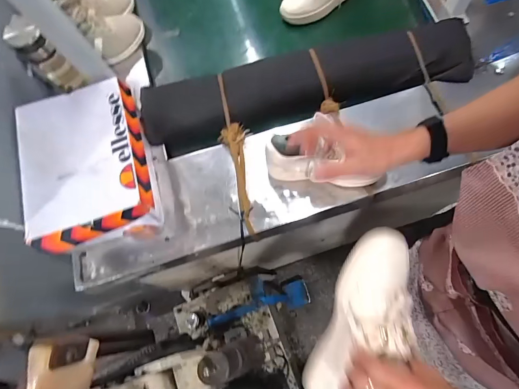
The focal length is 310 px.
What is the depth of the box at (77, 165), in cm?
68.3
